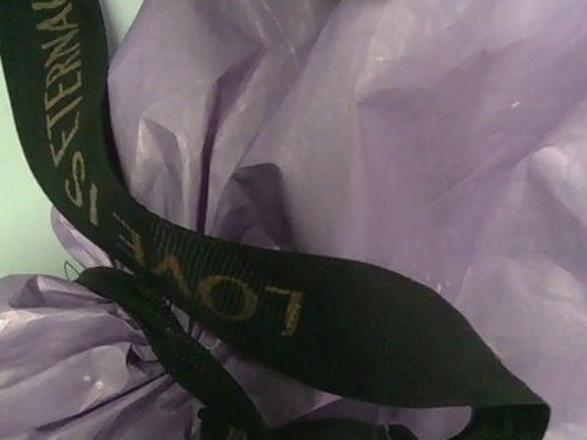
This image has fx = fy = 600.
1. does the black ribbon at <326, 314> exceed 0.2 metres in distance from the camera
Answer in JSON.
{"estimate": false}
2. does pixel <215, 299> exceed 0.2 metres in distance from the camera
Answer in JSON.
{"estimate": false}
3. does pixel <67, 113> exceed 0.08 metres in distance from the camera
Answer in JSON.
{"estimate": true}
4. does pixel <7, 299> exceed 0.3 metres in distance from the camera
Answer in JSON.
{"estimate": false}
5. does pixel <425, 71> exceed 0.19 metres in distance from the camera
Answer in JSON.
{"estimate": false}
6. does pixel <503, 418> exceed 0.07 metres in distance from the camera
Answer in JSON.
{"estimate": true}
